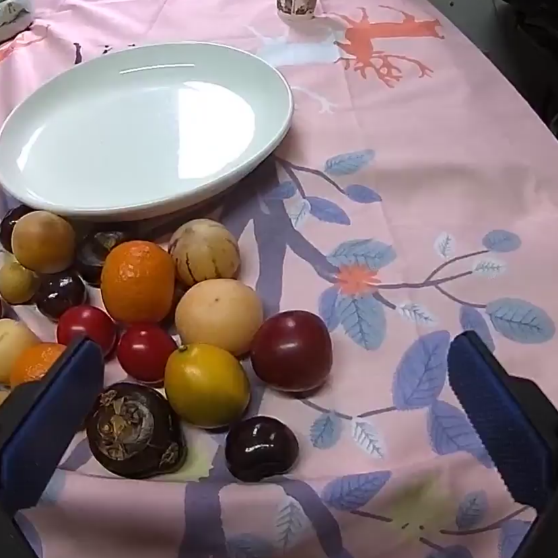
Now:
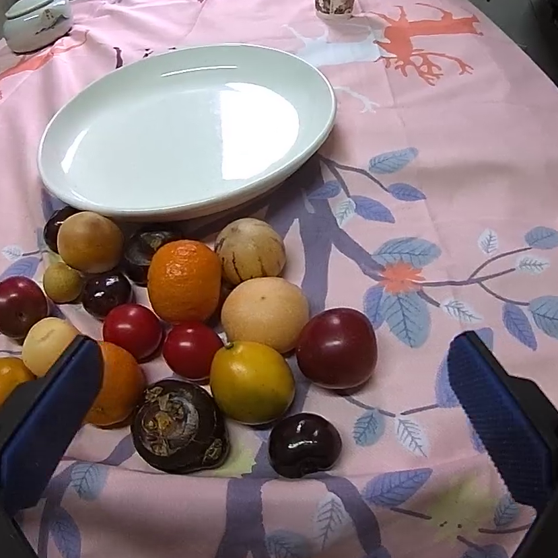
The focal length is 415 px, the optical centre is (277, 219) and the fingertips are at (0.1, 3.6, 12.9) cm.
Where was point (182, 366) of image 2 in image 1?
[135, 369]
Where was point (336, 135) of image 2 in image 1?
[292, 136]
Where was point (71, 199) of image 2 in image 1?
[25, 198]
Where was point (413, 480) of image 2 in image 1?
[372, 482]
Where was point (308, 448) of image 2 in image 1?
[265, 451]
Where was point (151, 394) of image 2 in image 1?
[105, 398]
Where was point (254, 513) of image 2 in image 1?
[213, 518]
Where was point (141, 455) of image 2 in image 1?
[97, 459]
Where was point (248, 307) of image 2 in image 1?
[202, 309]
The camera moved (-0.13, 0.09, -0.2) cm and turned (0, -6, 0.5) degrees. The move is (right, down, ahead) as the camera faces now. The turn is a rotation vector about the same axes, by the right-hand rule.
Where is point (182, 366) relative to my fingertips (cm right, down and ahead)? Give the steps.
Same point in image 1: (135, 369)
Lens distortion: too large to triangulate
Estimated depth ≈ 19.7 cm
Right of the camera ≈ -4.8 cm
Down from the camera ≈ 7.4 cm
Offset = (right, down, depth) − fingertips = (-4.8, 7.4, 19.7) − (0.1, 3.6, 12.9) = (-4.9, 3.8, 6.8) cm
Between the fingers? no
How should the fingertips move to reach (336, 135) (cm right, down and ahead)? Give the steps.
Same point in image 1: (292, 136)
Lens distortion: small
Without the rotation = (292, 136) rotated by (0, 6, -0.5) degrees = (335, 135)
Shift in x = 335 − 336 = -1 px, too small to triangulate
Estimated depth ≈ 34.1 cm
Right of the camera ≈ 5.0 cm
Down from the camera ≈ -7.1 cm
Offset = (right, down, depth) − fingertips = (5.0, -7.1, 34.1) − (0.1, 3.6, 12.9) = (4.9, -10.7, 21.2) cm
Between the fingers? no
